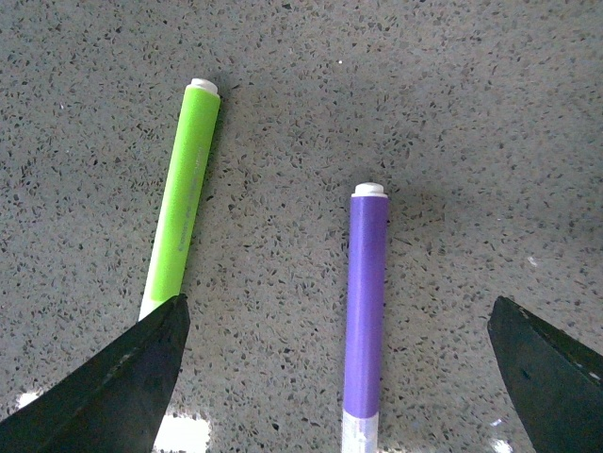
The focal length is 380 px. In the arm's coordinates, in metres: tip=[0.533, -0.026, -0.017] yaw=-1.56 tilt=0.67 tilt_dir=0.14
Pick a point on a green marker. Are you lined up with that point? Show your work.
Green marker: at (202, 99)
Spot straight below the gripper: (333, 301)
Gap right in the image ≈ -0.057 m
Gap up in the image ≈ 0.085 m
Image right, in the arm's axes = (cos(yaw), sin(yaw)) = (cos(-1.56), sin(-1.56)) = (0.011, -1.000)
Image up, in the arm's axes = (-sin(yaw), cos(yaw)) = (1.000, 0.011)
Move = gap right × image right + gap up × image up = -0.057 × (0.011, -1.000) + 0.085 × (1.000, 0.011) = (0.084, 0.058) m
New position = tip + move = (0.533, -0.026) + (0.084, 0.058) = (0.617, 0.032) m
Distance to move = √(0.084² + 0.058²) = 0.102 m
Lined up (within 0.02 m)? 0.102 ≥ 0.02, so no
